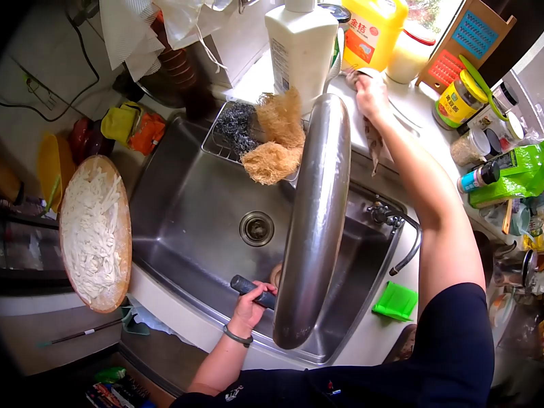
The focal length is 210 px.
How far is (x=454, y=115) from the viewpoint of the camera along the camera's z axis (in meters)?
0.286

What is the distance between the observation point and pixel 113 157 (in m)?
0.501

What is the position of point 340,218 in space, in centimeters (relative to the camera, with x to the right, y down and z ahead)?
(3.0, 0.7, 8.9)

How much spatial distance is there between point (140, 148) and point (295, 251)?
567 mm

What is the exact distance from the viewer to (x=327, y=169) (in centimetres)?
9.1

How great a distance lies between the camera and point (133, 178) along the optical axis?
503mm

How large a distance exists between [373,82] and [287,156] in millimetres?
229

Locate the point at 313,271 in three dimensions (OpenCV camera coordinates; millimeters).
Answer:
(18, 30, 88)

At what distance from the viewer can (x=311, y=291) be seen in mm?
90

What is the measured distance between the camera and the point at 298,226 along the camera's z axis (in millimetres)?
88

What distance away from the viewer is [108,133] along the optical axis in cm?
47.7

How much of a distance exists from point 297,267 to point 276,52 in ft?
0.982

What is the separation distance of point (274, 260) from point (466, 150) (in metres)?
0.607

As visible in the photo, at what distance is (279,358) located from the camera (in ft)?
1.294

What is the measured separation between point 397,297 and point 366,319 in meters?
0.084

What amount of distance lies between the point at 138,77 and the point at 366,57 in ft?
1.471

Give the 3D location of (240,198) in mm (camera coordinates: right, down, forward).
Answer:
(-105, -19, 687)

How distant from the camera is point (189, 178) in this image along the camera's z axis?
0.712 meters
